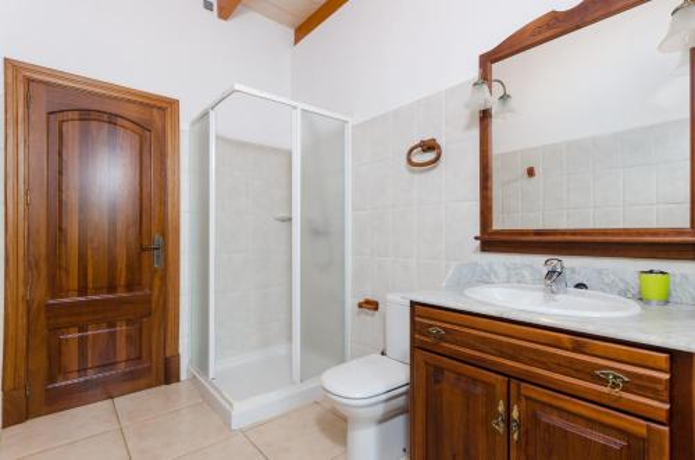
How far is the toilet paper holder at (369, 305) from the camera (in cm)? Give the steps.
Edge pixels: (357, 303), (379, 306)
Real size ≈ 14.1 cm
Size in the image = √((379 − 357)² + (306 − 303)²) = 22 px
Focal length ≈ 350 px
Depth = focal length × real size / size in the image = 350 × 14.1 / 22 = 224.3 cm
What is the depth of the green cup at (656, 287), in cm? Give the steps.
Edge pixels: (654, 269), (654, 303)
Real size ≈ 11.2 cm
Size in the image = 303 − 269 = 34 px
Depth = focal length × real size / size in the image = 350 × 11.2 / 34 = 115.3 cm
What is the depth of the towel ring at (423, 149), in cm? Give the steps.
Edge pixels: (405, 154), (442, 153)
Real size ≈ 19.9 cm
Size in the image = √((442 − 405)² + (154 − 153)²) = 37 px
Depth = focal length × real size / size in the image = 350 × 19.9 / 37 = 188.2 cm
